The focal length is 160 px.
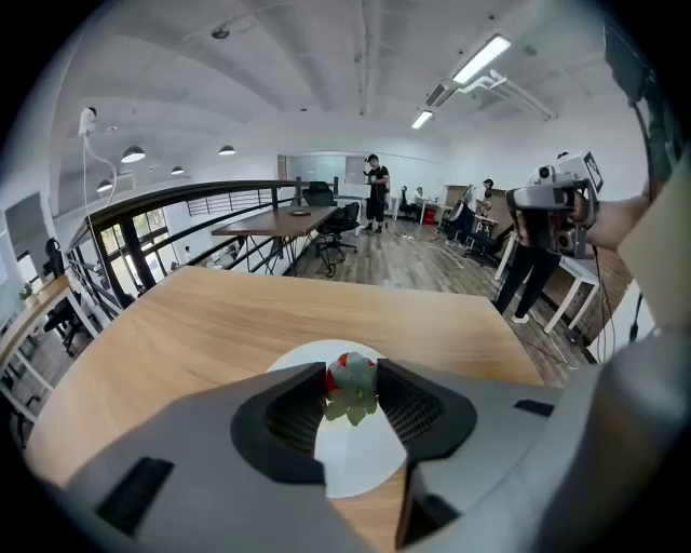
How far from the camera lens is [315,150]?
171.67 inches

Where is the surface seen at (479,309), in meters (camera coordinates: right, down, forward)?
(0.266, 0.061, 0.275)

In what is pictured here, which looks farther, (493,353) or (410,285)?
(410,285)

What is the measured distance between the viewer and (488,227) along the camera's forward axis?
2555mm

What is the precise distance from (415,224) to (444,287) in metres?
3.507

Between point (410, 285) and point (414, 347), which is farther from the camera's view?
point (410, 285)

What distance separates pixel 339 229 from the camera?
2.145 meters

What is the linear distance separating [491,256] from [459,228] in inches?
36.50

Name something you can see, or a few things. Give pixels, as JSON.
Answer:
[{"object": "strawberry", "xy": [350, 379]}]

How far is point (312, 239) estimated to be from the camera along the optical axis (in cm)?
265.4

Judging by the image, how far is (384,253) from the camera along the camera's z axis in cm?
256.2

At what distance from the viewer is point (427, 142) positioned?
150.32 inches

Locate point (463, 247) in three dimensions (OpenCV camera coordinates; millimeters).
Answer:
(2504, -689, 3086)

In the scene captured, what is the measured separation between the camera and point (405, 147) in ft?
13.209

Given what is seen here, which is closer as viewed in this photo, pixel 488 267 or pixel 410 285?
pixel 410 285

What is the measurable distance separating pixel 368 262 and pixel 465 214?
2.626 m

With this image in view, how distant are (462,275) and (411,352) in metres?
2.414

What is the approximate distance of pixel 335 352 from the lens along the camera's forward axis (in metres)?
0.178
